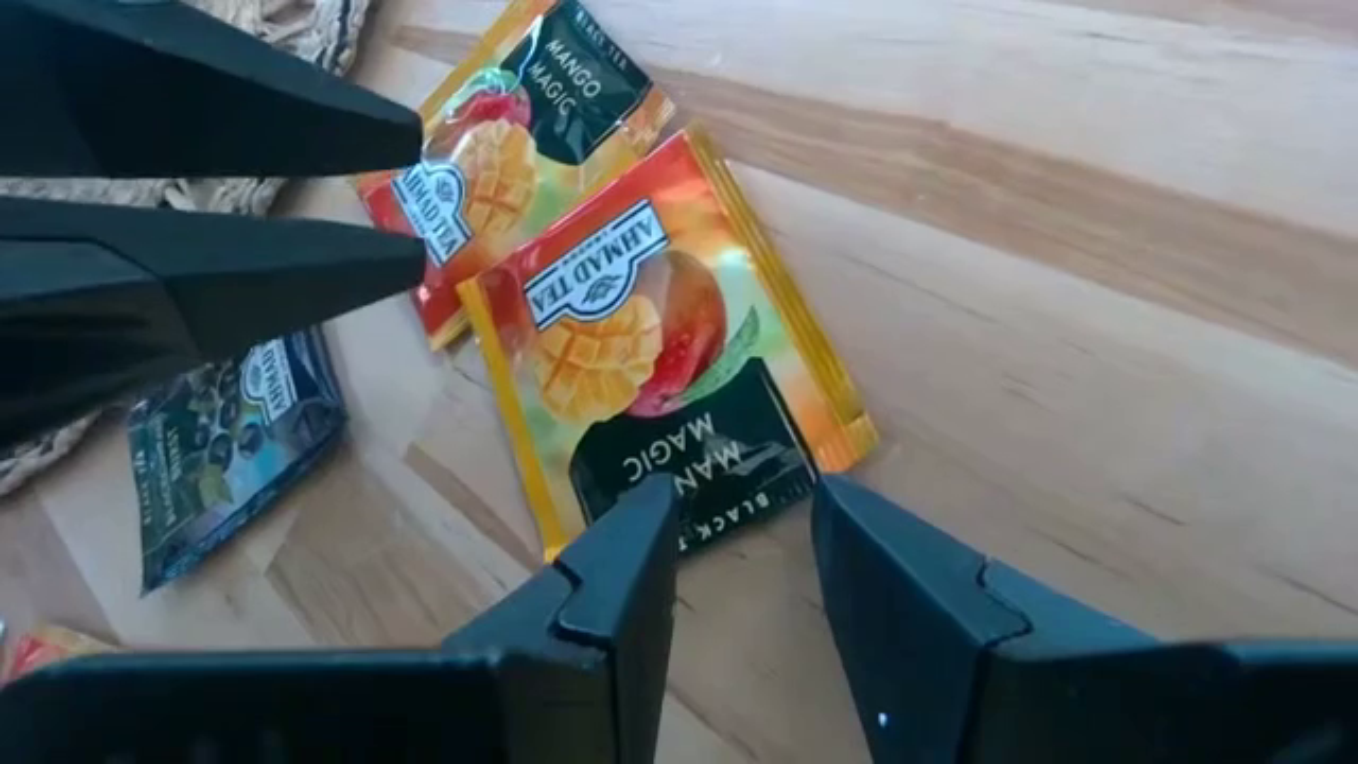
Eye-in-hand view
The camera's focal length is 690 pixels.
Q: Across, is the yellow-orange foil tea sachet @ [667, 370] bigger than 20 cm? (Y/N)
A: N
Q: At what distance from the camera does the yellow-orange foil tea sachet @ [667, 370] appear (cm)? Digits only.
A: 12.4
